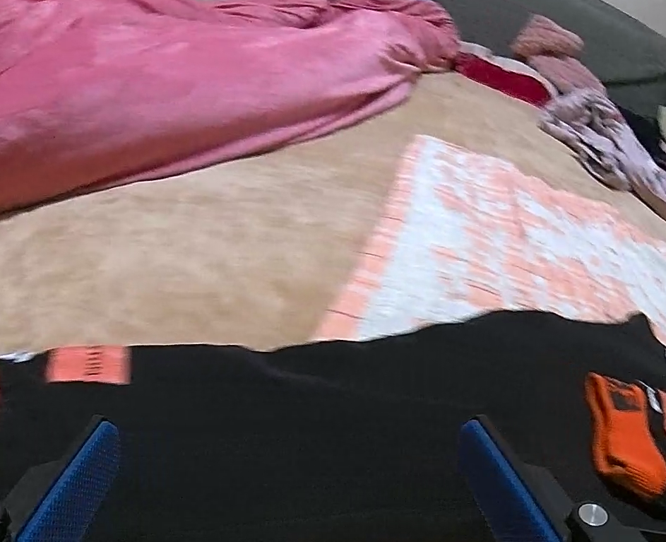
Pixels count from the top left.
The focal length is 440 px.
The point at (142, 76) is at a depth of 37.6 cm.
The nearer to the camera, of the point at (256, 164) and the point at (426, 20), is the point at (256, 164).
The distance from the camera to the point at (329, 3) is 128.2 cm.
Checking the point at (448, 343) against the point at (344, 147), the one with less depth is the point at (448, 343).
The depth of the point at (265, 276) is 30.6 cm.
